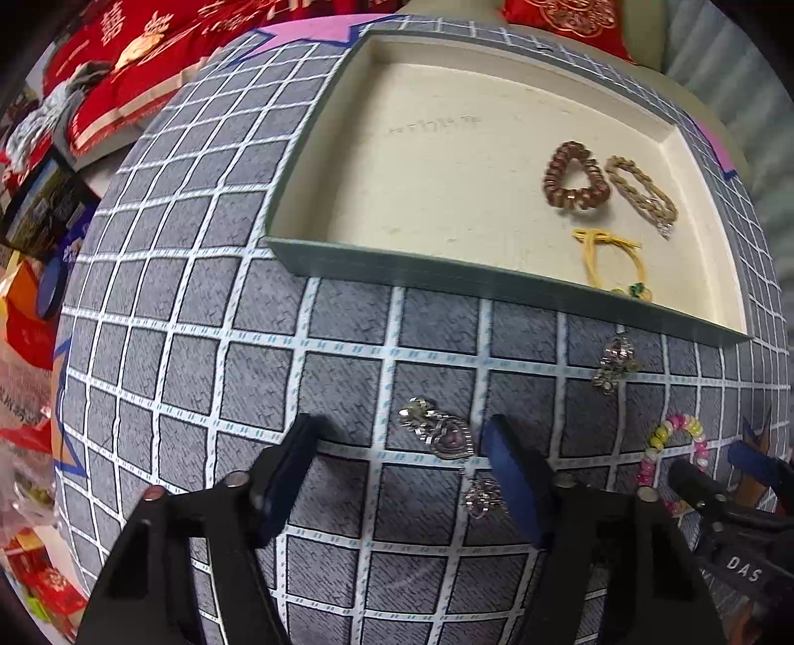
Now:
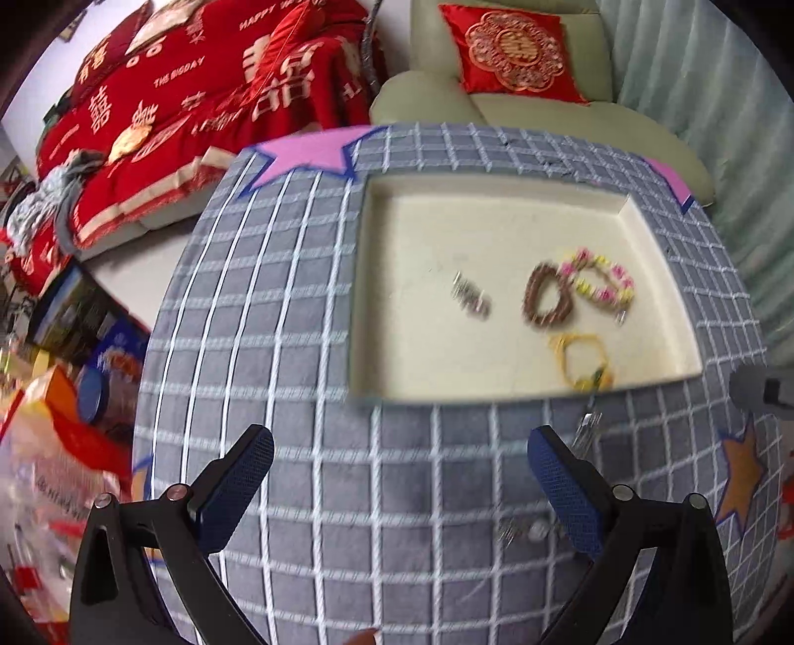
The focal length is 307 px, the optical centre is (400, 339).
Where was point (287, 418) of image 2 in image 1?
[203, 280]
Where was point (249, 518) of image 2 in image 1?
[142, 414]
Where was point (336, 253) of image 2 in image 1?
[313, 102]
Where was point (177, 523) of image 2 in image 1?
on the gripper
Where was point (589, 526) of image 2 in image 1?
on the gripper
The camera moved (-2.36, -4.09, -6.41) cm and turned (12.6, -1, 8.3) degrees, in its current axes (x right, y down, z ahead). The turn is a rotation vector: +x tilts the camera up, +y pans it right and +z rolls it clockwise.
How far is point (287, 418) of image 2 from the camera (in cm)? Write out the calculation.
Match in image 1: (203, 280)
Lens distortion: too large to triangulate
Estimated depth ≈ 20.4 cm
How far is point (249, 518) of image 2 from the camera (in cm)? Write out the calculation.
Match in image 1: (142, 414)
Lens distortion: too large to triangulate
Estimated depth ≈ 17.4 cm
